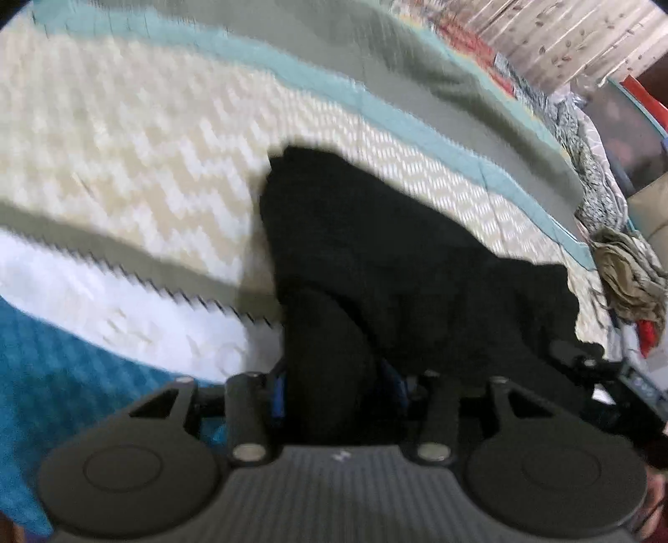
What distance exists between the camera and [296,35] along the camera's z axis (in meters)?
0.358

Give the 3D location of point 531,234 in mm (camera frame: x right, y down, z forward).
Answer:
(299, -86, 428)

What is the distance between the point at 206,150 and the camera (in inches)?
7.67

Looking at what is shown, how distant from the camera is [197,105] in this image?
0.213 metres

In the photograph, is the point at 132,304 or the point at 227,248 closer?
the point at 132,304

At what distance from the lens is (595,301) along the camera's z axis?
1.642 feet

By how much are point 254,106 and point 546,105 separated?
1177mm

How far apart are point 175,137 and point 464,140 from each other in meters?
0.450

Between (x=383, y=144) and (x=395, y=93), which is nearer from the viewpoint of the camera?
(x=383, y=144)

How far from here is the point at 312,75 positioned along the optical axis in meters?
0.330

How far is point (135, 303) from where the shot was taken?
13.2 centimetres

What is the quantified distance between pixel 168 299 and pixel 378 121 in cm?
32.8

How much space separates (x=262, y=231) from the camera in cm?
19.2

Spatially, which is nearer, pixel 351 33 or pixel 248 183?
pixel 248 183

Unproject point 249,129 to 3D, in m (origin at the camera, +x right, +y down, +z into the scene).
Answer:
(-0.077, -0.132, 0.229)

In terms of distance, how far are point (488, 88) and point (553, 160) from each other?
0.821 ft

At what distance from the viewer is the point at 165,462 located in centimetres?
5.1

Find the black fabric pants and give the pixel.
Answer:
(376, 259)
